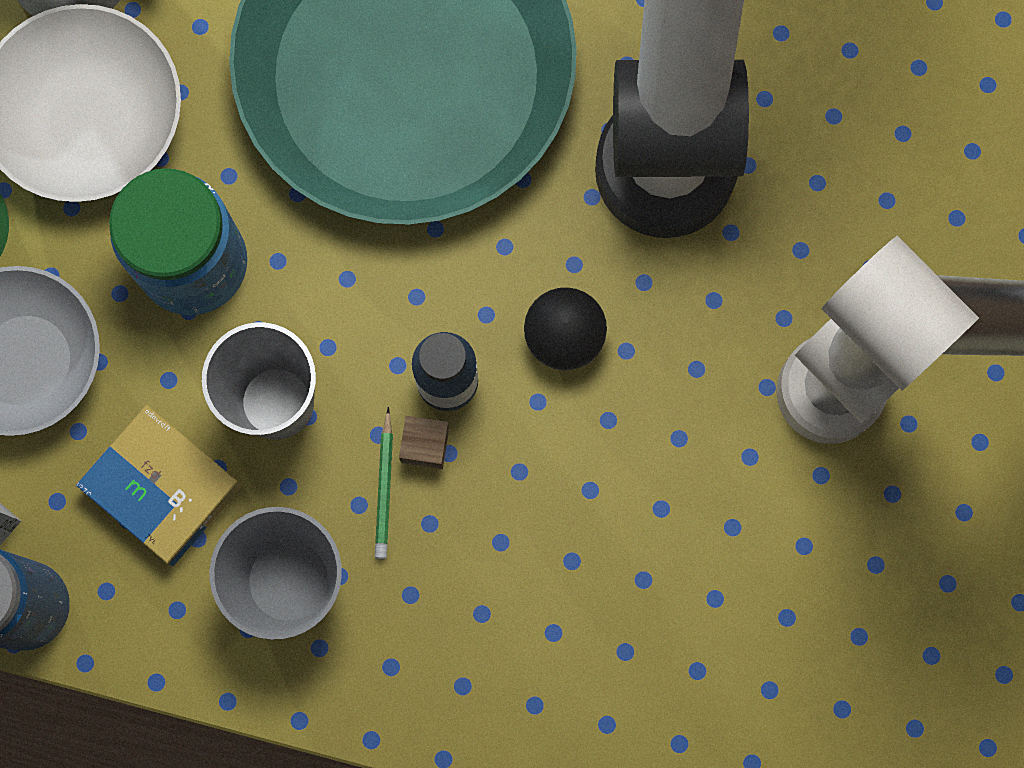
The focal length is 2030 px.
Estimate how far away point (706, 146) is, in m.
1.279
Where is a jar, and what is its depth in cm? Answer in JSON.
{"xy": [178, 241], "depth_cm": 130.5}
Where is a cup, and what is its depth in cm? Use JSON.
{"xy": [260, 381], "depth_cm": 140.5}
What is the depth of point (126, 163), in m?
1.426
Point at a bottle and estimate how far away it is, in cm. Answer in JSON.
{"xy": [445, 371], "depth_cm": 131.2}
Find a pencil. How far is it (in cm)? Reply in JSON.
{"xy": [384, 489], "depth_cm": 138.9}
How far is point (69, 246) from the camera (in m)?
1.426
